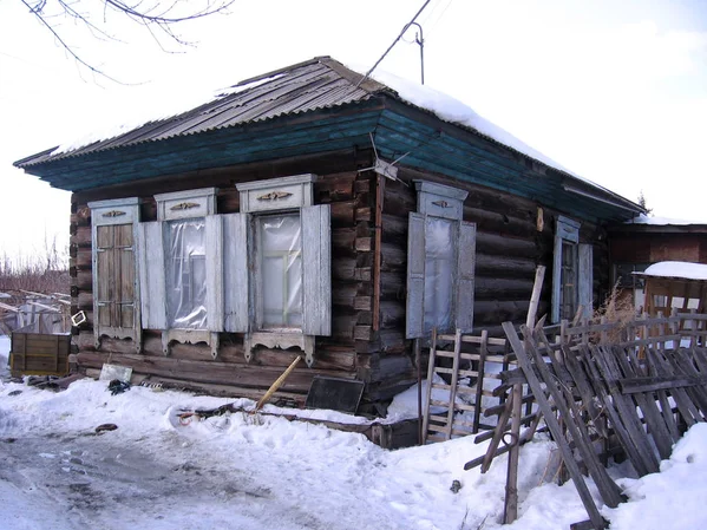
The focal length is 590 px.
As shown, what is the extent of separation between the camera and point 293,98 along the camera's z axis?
6749 millimetres

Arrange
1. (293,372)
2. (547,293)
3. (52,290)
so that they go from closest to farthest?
(293,372) < (547,293) < (52,290)

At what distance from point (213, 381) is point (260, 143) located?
10.2ft

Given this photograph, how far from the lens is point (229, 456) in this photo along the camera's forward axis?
220 inches

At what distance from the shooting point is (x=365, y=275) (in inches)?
251

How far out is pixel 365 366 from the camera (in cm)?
632

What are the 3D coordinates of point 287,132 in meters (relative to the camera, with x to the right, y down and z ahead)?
(-0.73, -1.46, 6.55)

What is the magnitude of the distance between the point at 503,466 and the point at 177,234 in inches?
209

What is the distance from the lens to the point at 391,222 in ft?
21.7

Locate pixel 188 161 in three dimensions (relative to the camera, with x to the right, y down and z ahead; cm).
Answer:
(-216, -136, 773)

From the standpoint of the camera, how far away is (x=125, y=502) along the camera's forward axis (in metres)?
4.50

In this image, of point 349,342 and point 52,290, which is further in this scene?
point 52,290

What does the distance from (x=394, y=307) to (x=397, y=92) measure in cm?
238

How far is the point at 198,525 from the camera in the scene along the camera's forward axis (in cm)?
400

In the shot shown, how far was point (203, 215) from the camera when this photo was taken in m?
7.60

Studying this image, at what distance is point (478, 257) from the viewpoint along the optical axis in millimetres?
8228

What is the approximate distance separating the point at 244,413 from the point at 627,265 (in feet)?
33.0

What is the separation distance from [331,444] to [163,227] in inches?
156

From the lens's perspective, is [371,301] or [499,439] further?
[371,301]

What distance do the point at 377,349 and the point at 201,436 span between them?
2.07 meters

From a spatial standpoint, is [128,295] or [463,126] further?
[128,295]

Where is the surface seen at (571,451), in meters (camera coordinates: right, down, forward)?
(1.50, 1.28, 4.06)

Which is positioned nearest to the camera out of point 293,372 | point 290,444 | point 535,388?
point 535,388
